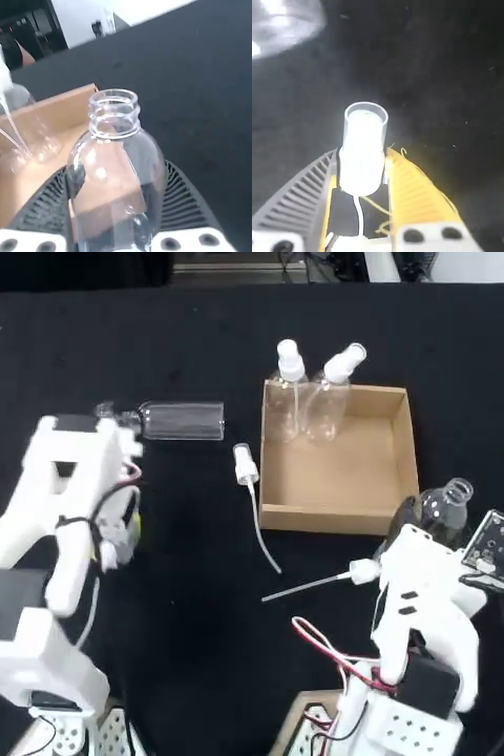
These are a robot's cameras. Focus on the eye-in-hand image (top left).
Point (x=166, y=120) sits 283 mm from the camera.
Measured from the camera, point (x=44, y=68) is 398 mm away.
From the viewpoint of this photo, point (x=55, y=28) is 1915 mm away.
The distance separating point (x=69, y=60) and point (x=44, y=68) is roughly 44 mm.
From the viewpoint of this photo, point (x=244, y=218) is 207 mm away.
